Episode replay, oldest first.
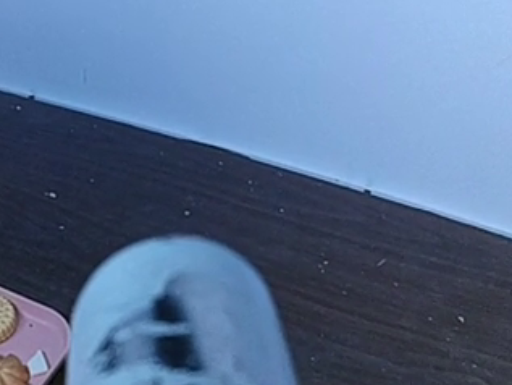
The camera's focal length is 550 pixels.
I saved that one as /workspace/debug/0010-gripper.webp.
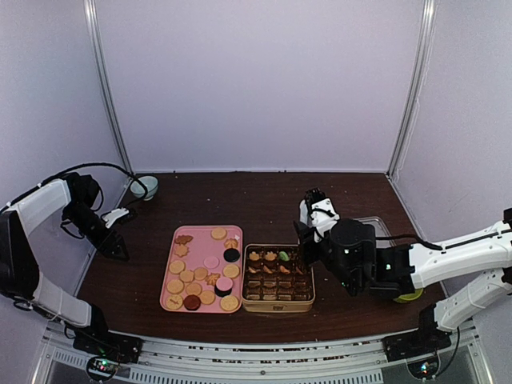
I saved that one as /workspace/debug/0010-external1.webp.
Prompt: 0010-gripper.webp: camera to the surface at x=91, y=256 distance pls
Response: roughly 18 inches

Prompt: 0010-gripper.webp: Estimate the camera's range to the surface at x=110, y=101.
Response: roughly 27 inches

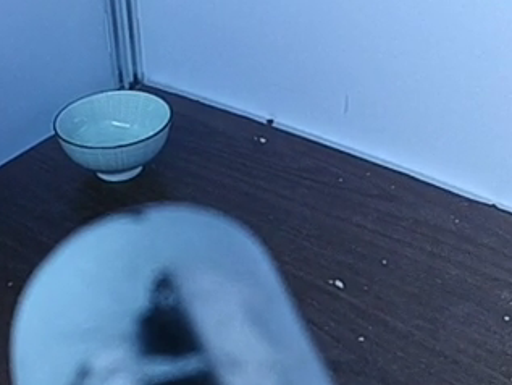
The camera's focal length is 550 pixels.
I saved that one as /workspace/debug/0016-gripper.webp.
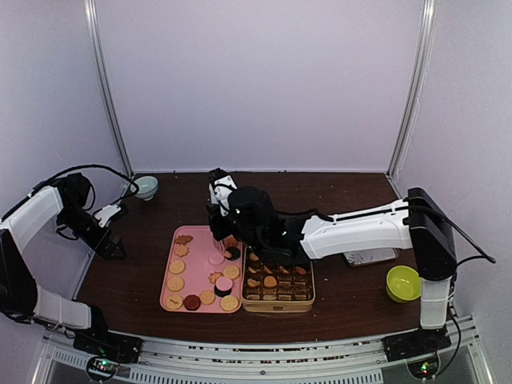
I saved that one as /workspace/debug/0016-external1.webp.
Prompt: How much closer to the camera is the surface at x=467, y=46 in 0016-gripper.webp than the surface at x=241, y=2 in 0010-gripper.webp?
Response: 4 inches

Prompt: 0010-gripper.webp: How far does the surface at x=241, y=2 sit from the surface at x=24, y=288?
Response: roughly 15 inches

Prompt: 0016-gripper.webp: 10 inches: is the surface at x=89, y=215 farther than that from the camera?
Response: yes

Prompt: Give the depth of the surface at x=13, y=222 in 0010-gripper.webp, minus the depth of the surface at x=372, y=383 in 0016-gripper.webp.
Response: 5 inches

